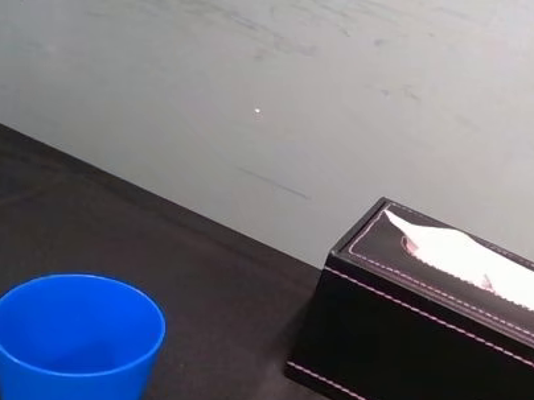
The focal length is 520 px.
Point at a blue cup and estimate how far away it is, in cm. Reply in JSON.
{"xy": [76, 339], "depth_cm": 24.0}
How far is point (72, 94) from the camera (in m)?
0.80
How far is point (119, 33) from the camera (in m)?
0.73
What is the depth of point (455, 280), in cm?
31.2
